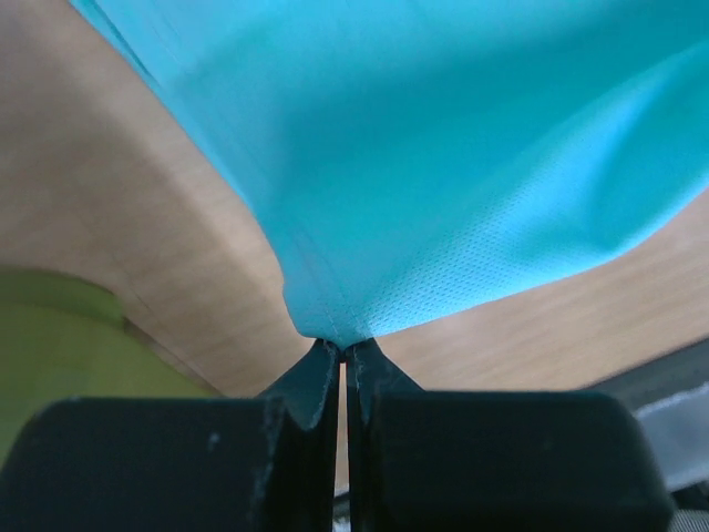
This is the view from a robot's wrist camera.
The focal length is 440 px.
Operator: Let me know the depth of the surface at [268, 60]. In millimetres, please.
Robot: About 167 mm.
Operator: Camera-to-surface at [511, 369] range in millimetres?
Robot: 381 mm from the camera.
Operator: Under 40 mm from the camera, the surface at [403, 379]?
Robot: Nope.
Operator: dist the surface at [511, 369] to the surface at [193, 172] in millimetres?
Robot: Somewhere around 310 mm.
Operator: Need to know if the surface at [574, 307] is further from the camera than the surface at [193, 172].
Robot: Yep.
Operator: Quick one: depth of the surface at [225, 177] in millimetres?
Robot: Around 196 mm.
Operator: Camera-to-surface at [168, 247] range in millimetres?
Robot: I'd say 216 mm.
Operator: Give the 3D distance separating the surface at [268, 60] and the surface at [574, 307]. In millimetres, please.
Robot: Roughly 289 mm.
